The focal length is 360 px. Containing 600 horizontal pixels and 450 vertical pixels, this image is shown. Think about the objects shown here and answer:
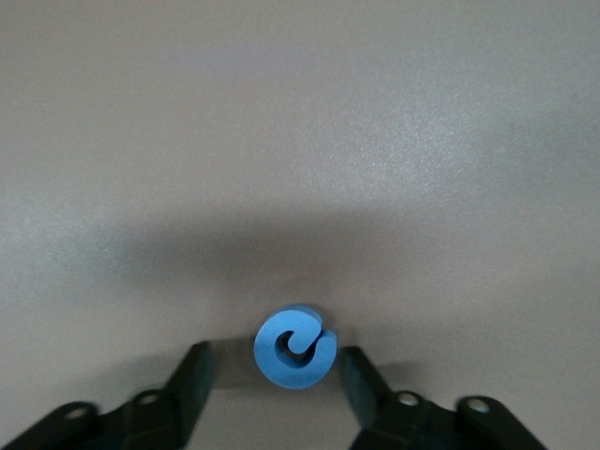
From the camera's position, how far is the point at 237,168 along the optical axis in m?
0.141

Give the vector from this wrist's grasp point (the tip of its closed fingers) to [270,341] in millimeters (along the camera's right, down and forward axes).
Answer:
(-2, -15, -24)

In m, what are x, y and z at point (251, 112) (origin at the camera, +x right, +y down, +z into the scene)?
(-0.019, -0.044, 0.139)

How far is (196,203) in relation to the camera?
143 mm

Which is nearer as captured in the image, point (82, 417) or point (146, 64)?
point (82, 417)

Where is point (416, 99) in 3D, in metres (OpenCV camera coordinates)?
(0.043, -0.048, 0.137)

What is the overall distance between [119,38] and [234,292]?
4.32 inches

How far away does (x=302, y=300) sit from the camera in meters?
0.144

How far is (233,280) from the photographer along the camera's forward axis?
0.145 metres

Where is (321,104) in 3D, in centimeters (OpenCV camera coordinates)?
(0.7, -4.6, 13.7)

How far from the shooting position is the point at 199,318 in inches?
5.77

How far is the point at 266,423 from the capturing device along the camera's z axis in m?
0.149

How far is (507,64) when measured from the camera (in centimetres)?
13.2

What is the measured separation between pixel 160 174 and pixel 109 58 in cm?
5.0

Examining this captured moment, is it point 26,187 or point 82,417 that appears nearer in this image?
point 82,417

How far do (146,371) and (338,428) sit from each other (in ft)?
0.273

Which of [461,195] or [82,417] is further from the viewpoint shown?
[461,195]

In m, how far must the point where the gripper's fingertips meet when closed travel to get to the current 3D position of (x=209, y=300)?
0.044

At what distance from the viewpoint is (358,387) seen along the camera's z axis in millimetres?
125

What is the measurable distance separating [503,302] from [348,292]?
0.061 meters

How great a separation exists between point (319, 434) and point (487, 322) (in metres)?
0.082

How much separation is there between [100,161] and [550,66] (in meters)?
0.175

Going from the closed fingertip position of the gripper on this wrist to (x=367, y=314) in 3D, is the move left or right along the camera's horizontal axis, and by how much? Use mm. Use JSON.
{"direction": "right", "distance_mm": 36}

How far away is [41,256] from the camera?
149 millimetres

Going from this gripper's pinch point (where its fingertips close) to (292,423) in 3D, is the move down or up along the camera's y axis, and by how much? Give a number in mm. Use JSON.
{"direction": "down", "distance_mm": 21}
